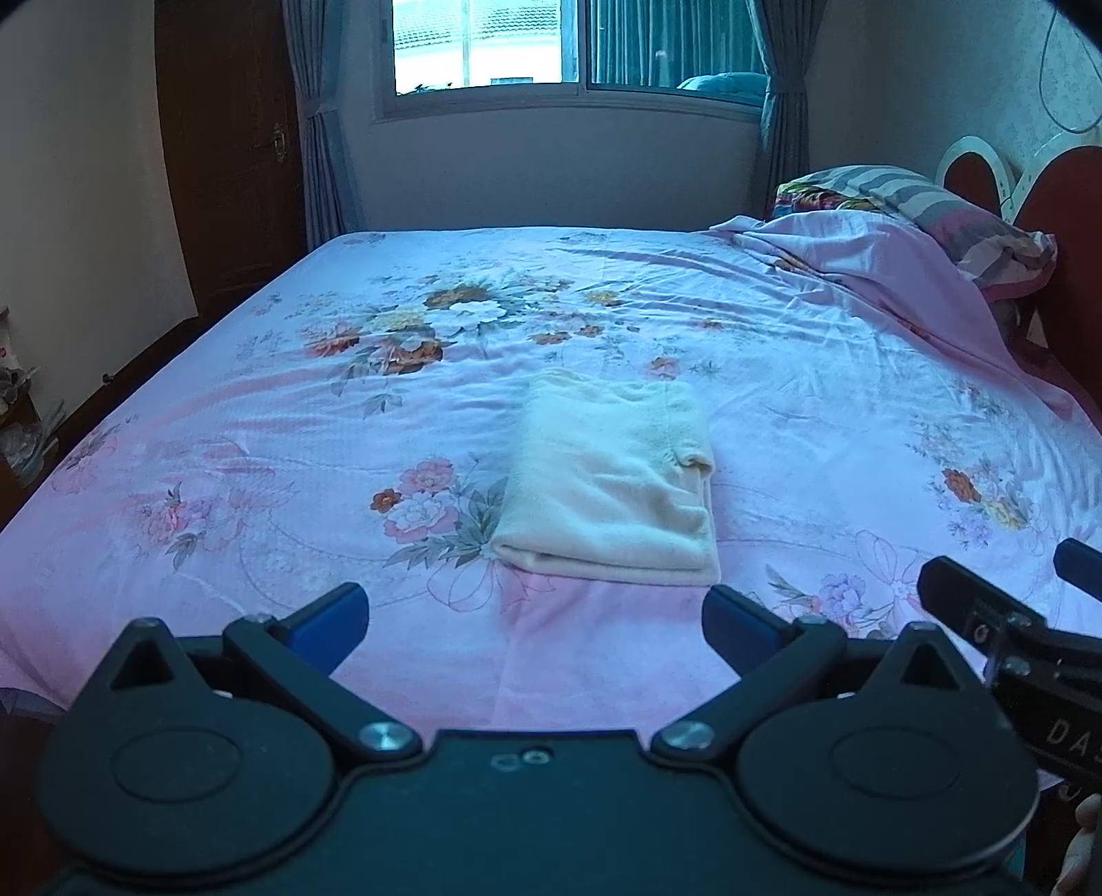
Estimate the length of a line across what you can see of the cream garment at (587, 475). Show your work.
Physical size ≈ 18.1 cm
Edge pixels: (510, 468), (709, 487)
Size in pixels = √((709 - 510)² + (487 - 468)²) = 200 px
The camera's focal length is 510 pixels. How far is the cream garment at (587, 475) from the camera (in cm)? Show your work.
Distance from the camera = focal length × physical size / size in pixels = 510 × 18.1 / 200 = 46.2 cm
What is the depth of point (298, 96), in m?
1.568
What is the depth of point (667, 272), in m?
1.006
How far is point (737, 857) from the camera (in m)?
0.039
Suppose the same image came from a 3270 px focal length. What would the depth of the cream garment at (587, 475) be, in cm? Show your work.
Distance from the camera = focal length × physical size / size in pixels = 3270 × 18.1 / 200 = 295.9 cm
